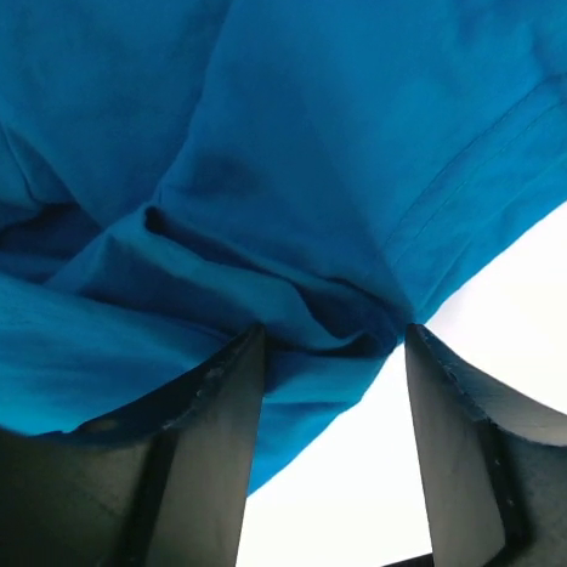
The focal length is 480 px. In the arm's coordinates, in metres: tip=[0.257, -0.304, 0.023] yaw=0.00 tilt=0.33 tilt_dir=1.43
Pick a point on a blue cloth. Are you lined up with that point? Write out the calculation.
Blue cloth: at (187, 163)
Where the gripper would land: (335, 331)
Gap right in the image ≈ -0.035 m
Gap up in the image ≈ 0.056 m
Image right, in the arm's axes = (cos(yaw), sin(yaw)) = (cos(0.00), sin(0.00)) = (1.000, 0.000)
Image up, in the arm's axes = (-sin(yaw), cos(yaw)) = (0.000, 1.000)
Move = gap right · image right + gap up · image up = -0.035 · (1.000, 0.000) + 0.056 · (0.000, 1.000) = (-0.035, 0.056) m
Goal = tip + move = (0.257, -0.304) + (-0.035, 0.056) = (0.222, -0.248) m
Distance to move = √((-0.035)² + 0.056²) = 0.066 m
Lined up (within 0.02 m)? 0.066 ≥ 0.02, so no
